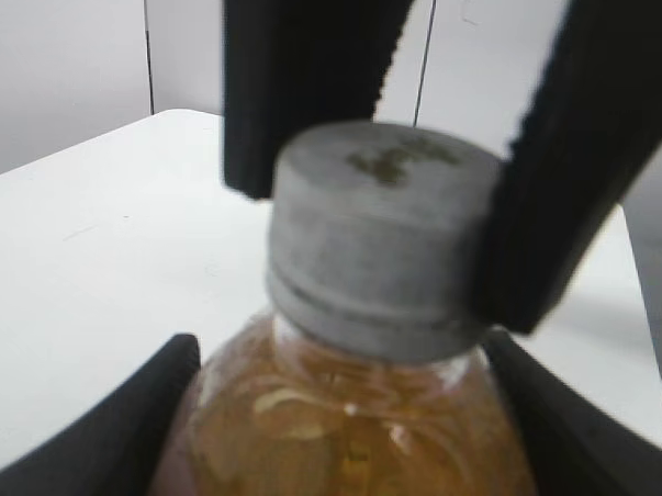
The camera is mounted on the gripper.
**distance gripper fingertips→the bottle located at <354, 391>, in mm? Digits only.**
45

